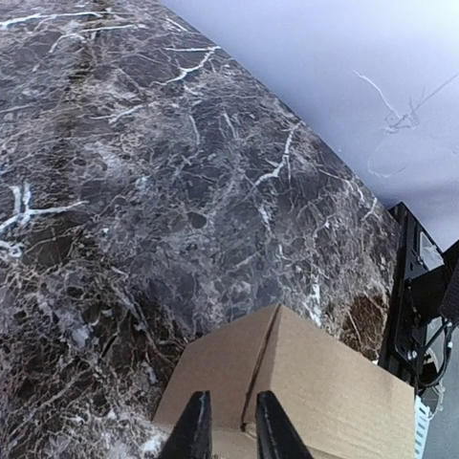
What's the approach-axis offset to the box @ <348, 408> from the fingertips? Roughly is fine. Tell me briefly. 17mm more.
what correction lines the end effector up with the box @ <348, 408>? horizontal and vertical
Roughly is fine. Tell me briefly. Approximately 49mm to the right and 32mm down.
